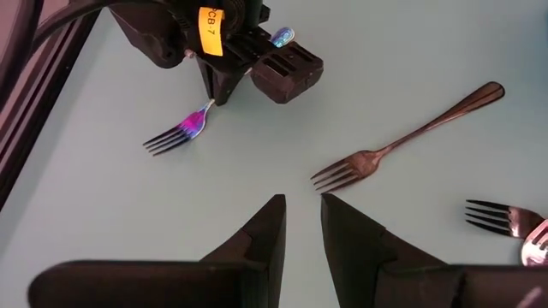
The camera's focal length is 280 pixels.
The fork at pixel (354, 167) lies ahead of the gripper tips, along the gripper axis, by 0.145 m.
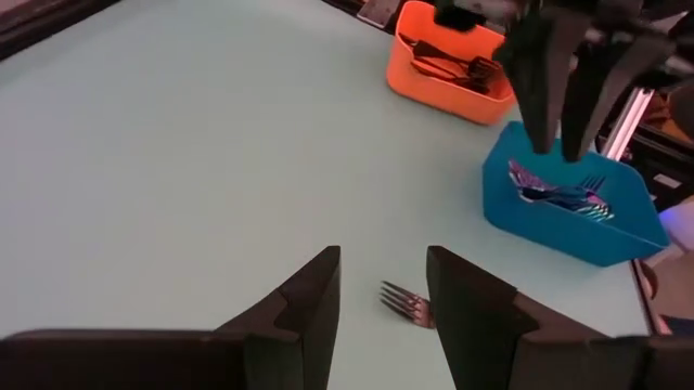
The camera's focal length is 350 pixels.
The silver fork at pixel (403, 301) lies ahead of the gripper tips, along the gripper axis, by 0.169 m.
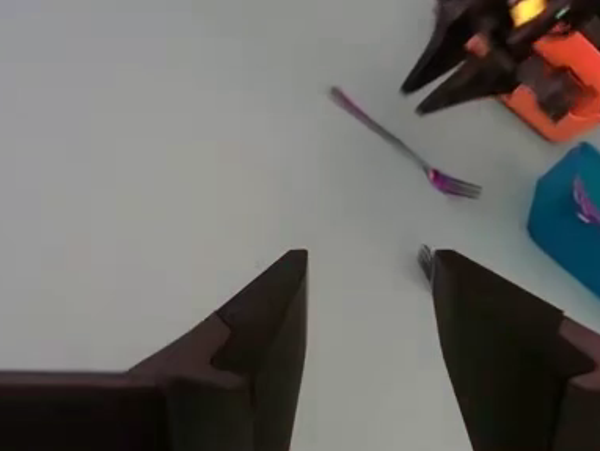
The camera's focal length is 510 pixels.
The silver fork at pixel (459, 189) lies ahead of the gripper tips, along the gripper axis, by 0.387 m.
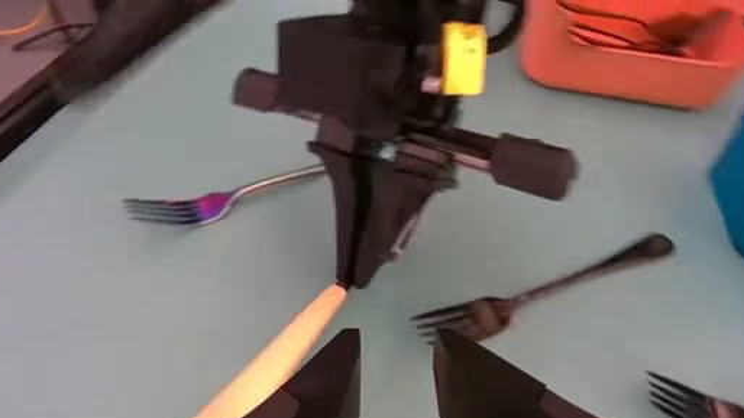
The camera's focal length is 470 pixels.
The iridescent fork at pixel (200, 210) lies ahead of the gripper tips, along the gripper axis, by 0.214 m.
